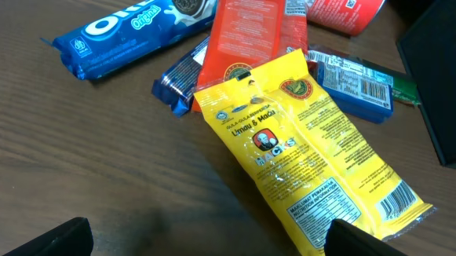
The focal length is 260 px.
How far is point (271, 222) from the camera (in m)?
0.188
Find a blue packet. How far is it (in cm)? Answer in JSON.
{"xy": [103, 45], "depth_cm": 20.4}
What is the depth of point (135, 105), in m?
0.221
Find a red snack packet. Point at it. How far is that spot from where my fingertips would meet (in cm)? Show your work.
Where the fingertips would meet: at (204, 232), depth: about 9.5 cm
Red snack packet: at (260, 30), depth: about 22.9 cm
Ahead = object depth - fingertip depth = 22.9 - 9.5 = 13.4 cm
Right of the fingertips: about 4.9 cm
Down from the fingertips: about -13.4 cm
Distance = sqrt(ahead^2 + right^2 + down^2) = sqrt(13.4^2 + 4.9^2 + (-13.4)^2) = 19.6 cm
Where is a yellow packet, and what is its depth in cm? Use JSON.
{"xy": [324, 179], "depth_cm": 17.7}
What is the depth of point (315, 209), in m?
0.169
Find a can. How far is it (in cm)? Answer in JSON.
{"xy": [343, 15], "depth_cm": 27.6}
